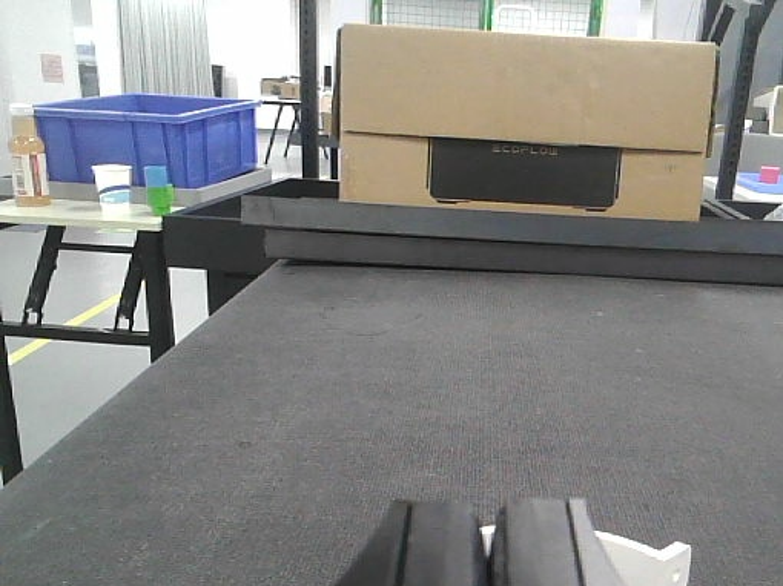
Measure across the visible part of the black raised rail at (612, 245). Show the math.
True span ≈ 7.3 cm
Endpoints: (611, 277), (614, 220)
Span in the image = √((614 - 611)² + (277 - 220)²) = 57 px
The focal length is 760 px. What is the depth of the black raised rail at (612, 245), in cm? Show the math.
Depth = focal length × true span / span in the image = 760 × 7.3 / 57 = 97.3 cm
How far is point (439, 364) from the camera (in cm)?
65.2
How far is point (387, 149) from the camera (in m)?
0.936
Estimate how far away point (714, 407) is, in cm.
58.9
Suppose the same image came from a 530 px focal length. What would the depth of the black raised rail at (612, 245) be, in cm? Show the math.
Depth = focal length × true span / span in the image = 530 × 7.3 / 57 = 67.9 cm
